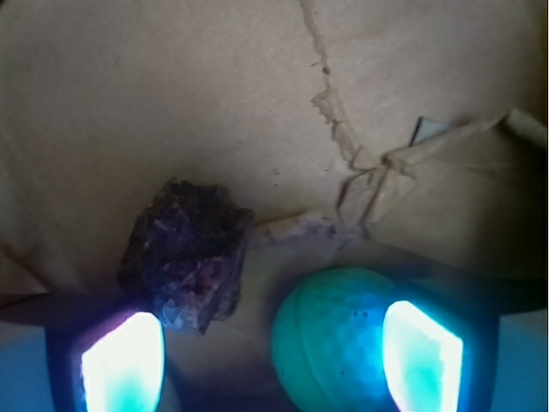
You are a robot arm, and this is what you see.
Locate the green ball and estimate the distance from the camera (millimetres).
Answer: (330, 339), 75 mm
